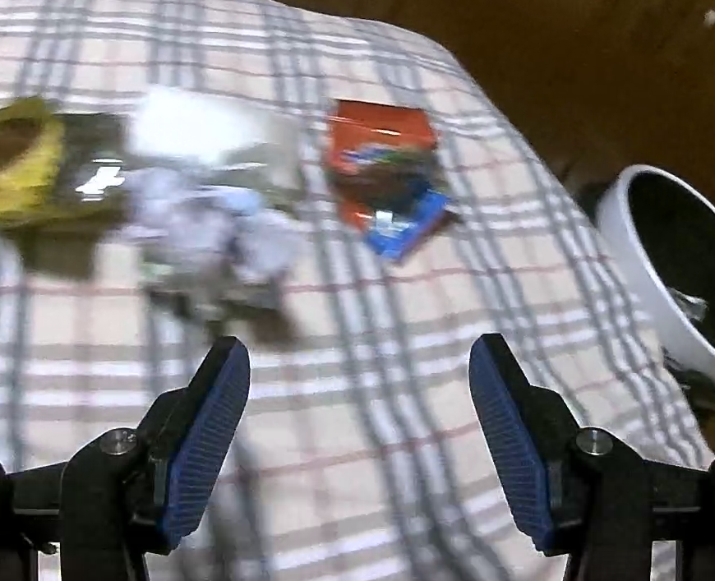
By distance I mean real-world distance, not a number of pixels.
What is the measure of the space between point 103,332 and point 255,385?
2.36 inches

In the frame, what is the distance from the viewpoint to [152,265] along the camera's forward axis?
17.4 centimetres

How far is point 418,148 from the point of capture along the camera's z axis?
0.229 meters

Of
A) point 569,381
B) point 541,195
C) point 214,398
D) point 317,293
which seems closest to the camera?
point 214,398

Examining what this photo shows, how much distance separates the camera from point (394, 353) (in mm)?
216

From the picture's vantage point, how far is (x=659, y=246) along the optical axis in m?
0.418

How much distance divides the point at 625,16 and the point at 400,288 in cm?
59.1

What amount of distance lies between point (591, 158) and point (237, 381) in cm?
73.3

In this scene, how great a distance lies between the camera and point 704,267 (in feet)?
1.309

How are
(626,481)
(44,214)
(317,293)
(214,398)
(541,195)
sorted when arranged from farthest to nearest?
(541,195) > (317,293) > (44,214) > (214,398) > (626,481)

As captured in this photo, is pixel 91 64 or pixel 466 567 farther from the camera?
pixel 91 64

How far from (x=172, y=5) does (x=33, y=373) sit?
0.866 feet

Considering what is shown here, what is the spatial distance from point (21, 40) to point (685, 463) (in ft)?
1.473

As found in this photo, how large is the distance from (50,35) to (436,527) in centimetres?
32.9

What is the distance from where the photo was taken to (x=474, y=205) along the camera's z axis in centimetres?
29.1

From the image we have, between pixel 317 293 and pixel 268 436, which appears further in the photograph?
pixel 317 293

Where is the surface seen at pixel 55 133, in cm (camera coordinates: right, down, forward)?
(-10.9, -5.3, 15.2)

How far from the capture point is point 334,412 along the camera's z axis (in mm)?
191

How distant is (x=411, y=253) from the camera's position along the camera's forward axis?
0.247 meters

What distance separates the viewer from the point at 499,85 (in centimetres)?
72.8

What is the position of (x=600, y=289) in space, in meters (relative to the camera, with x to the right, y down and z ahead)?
(0.144, 0.003, 0.279)

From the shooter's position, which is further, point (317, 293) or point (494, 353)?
point (317, 293)

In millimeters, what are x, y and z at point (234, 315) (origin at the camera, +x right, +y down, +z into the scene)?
(-49, 11, 198)
